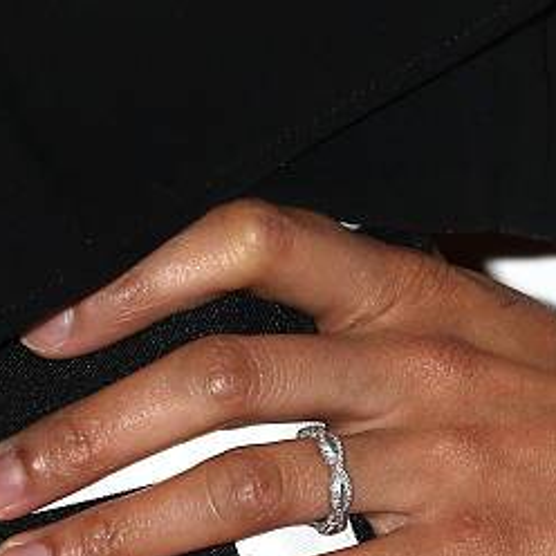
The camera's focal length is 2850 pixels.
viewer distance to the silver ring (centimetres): 52.9
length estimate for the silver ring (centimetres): 2.1
